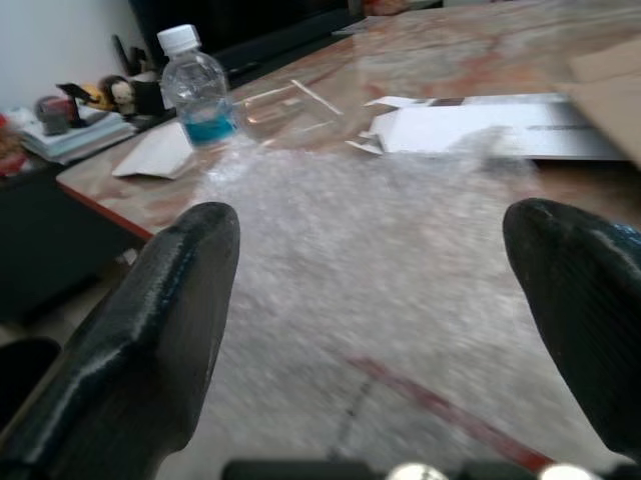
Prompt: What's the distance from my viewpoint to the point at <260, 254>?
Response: 9.9 inches

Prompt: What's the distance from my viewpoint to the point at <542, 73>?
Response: 17.3 inches

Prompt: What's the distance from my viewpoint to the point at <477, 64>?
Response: 20.1 inches

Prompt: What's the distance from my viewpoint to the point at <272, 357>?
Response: 7.8 inches

